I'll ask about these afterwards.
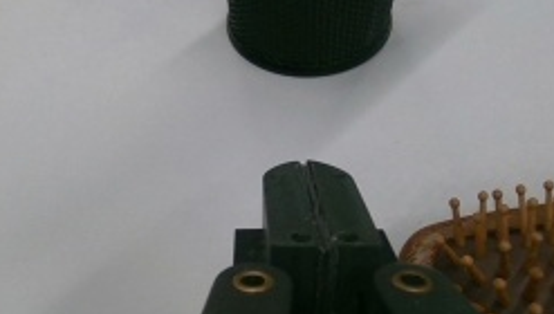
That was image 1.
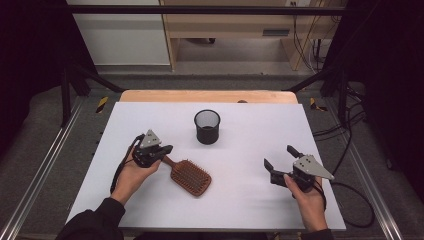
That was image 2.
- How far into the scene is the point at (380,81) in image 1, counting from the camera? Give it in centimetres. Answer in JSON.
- {"estimate_cm": 22.3}
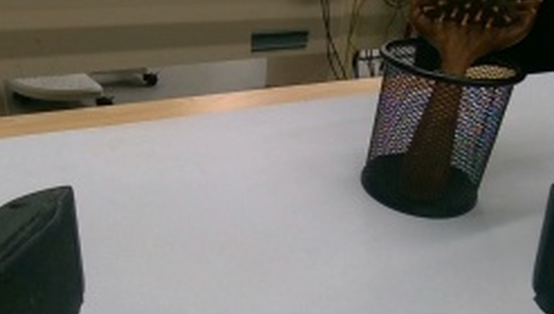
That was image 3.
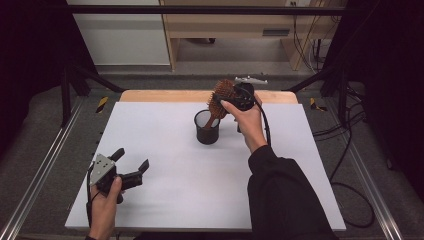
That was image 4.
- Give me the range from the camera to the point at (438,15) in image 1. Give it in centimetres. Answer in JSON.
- {"estimate_cm": 25.2}
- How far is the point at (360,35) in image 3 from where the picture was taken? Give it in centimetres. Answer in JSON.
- {"estimate_cm": 170.5}
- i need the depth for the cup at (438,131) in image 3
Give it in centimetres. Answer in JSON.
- {"estimate_cm": 30.1}
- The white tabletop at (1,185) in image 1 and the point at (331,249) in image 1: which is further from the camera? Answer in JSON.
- {"estimate": "white tabletop at (1,185) in image 1"}
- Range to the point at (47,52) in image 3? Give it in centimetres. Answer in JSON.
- {"estimate_cm": 130.9}
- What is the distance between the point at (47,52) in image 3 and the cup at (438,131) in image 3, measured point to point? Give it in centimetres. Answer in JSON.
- {"estimate_cm": 127.2}
